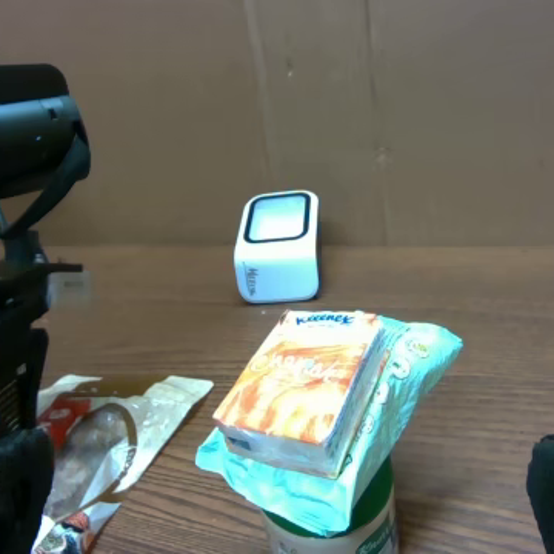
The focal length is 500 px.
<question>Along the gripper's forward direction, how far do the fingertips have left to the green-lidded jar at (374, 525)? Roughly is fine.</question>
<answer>8 cm.</answer>
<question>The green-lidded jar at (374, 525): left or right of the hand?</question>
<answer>Right.</answer>
